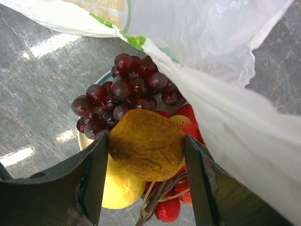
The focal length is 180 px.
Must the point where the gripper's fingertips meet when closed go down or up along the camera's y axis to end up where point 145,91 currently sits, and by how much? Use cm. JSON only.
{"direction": "up", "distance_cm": 4.4}

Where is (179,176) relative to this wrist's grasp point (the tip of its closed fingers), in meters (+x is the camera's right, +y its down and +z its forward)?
(0.037, 0.053, 0.066)

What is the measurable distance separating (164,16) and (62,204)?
21.6cm

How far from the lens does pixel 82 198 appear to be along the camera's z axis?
0.085 m

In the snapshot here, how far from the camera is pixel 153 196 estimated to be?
0.195 meters

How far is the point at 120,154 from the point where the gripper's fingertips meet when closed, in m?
0.025

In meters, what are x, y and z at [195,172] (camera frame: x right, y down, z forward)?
(0.028, 0.036, 0.111)

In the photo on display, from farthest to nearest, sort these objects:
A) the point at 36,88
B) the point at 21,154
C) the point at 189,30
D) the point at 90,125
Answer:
the point at 21,154
the point at 36,88
the point at 189,30
the point at 90,125

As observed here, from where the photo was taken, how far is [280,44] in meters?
0.246

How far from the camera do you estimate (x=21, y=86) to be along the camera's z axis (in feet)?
0.798

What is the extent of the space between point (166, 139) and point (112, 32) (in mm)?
87

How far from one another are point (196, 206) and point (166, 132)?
0.054 m

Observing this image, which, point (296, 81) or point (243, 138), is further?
point (296, 81)

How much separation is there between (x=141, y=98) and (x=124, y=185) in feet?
0.313

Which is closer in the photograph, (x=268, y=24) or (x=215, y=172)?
(x=215, y=172)

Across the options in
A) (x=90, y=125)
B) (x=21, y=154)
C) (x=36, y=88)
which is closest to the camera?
(x=90, y=125)

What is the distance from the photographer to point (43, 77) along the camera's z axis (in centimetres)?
24.2

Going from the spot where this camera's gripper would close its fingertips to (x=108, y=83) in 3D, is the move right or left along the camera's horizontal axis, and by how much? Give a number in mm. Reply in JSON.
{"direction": "left", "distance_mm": 45}

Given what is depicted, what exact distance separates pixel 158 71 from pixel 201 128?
0.079 meters

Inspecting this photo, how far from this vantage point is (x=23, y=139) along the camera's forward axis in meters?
0.265

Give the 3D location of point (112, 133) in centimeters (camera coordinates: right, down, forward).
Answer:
(-2.9, 1.6, 14.2)

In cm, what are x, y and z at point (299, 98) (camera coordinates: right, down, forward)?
(22.3, -2.2, 27.0)

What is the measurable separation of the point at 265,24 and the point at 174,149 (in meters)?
0.214

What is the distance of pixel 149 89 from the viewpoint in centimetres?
19.3

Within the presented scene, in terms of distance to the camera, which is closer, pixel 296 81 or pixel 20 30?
pixel 20 30

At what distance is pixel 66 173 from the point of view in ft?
0.241

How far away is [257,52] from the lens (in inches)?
9.76
